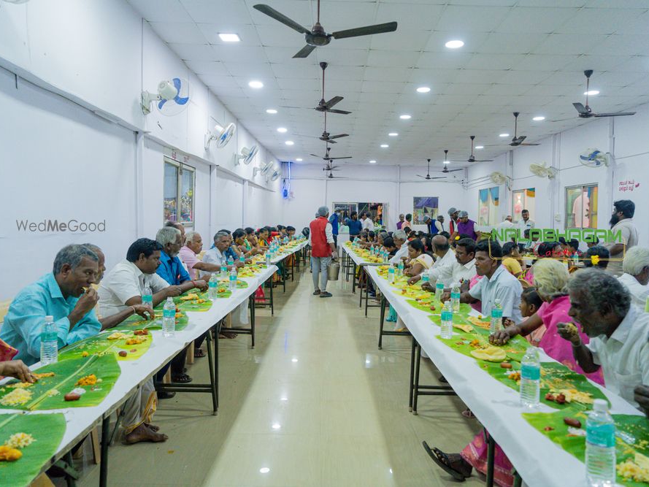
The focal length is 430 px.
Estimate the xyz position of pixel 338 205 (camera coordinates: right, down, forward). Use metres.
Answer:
(0.56, -1.52, 17.33)

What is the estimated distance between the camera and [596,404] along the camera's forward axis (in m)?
1.28

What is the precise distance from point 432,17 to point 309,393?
4.01 meters

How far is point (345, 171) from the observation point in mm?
17129

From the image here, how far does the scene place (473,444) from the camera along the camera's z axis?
2412 mm

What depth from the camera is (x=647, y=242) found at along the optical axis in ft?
25.5

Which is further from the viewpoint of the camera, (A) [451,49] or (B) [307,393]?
(A) [451,49]

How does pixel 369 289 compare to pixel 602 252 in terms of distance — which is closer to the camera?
pixel 602 252

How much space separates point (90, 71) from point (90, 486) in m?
3.32

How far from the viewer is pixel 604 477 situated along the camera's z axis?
3.83 feet

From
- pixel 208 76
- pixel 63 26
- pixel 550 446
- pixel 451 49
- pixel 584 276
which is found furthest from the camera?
pixel 208 76

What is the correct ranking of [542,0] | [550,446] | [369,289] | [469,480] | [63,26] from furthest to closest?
[369,289] → [542,0] → [63,26] → [469,480] → [550,446]

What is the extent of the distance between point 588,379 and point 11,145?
12.2 ft

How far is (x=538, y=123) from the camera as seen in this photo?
9496 millimetres

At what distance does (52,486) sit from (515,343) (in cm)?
228

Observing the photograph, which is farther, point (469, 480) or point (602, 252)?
point (602, 252)

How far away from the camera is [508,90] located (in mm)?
7181

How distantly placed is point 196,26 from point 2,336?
415 centimetres

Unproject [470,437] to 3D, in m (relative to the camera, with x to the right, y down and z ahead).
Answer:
(0.97, 1.29, 2.89)

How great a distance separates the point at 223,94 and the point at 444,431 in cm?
686

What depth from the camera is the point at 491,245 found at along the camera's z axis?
11.0 feet

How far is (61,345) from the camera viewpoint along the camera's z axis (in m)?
2.22

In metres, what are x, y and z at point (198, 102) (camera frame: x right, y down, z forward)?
(-2.07, -2.32, 7.11)
